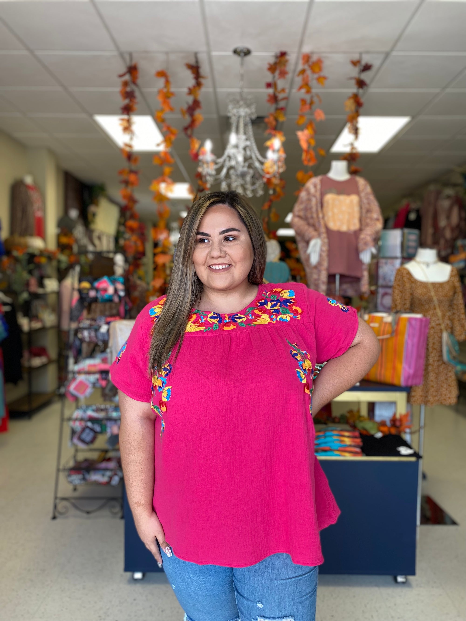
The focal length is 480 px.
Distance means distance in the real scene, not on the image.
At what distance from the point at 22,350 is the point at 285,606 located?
4387 mm

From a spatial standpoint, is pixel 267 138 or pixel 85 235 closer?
pixel 267 138

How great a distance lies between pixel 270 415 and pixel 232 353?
0.17 meters

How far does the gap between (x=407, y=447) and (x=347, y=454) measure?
1.01 feet

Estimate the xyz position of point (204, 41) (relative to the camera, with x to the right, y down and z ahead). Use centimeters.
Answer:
(-20, -186, 330)

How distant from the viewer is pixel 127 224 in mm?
3820

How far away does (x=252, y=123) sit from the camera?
185 inches

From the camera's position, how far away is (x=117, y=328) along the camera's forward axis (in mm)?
2465

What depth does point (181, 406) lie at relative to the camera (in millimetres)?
1120

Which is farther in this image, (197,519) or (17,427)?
(17,427)

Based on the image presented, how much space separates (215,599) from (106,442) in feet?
7.08

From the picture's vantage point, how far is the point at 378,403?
3023mm

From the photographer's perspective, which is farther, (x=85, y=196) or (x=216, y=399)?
(x=85, y=196)

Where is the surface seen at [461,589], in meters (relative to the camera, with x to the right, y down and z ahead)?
(1.07, 1.31, 2.25)

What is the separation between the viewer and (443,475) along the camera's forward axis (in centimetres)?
355

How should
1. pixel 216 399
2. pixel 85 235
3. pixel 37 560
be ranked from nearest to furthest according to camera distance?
pixel 216 399 < pixel 37 560 < pixel 85 235

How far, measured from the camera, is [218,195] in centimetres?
132

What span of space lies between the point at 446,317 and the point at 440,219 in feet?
11.1

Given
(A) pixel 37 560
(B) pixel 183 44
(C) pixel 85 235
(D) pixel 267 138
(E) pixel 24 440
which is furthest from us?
(C) pixel 85 235

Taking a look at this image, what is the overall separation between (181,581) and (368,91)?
4.13 metres

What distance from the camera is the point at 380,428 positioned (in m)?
2.62

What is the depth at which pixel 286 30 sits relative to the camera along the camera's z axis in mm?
3168

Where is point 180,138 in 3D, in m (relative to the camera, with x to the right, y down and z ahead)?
(-0.59, -1.96, 5.46)
